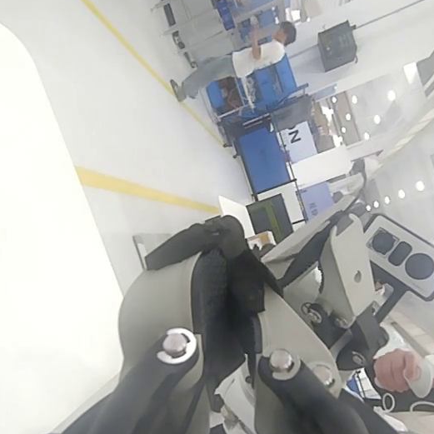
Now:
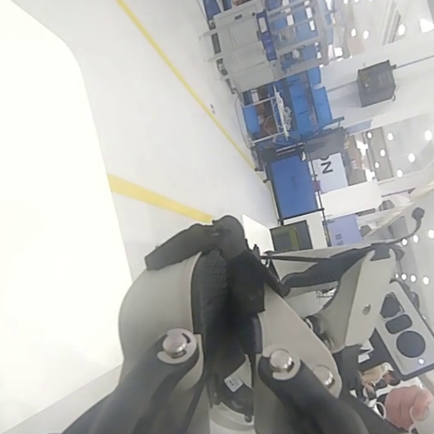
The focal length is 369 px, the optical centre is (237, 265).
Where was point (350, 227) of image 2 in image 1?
[323, 195]
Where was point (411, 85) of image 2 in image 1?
[372, 45]
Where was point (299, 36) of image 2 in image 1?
[255, 1]
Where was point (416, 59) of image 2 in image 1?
[374, 18]
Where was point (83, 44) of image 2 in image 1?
[27, 27]
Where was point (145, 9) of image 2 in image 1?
out of view
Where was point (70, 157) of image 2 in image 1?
[34, 161]
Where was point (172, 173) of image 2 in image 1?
[139, 158]
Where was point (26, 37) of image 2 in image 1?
out of view
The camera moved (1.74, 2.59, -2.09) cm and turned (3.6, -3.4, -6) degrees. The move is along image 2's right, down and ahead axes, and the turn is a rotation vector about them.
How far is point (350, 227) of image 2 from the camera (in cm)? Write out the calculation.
In image 1: (323, 195)
Lens distortion: small
Corrected for the turn = (323, 195) rotated by (-3.6, 3.4, 6) degrees = (351, 228)
Shift in x = 351 - 350 = 1 px, too small to triangulate
Depth by eye ≈ 649.3 cm
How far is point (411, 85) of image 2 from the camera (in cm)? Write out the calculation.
In image 1: (372, 45)
Lens distortion: small
Corrected for the turn = (372, 45) rotated by (-3.6, 3.4, 6) degrees = (413, 86)
Shift in x = 413 - 411 = 2 px, too small to triangulate
Depth by eye ≈ 508.9 cm
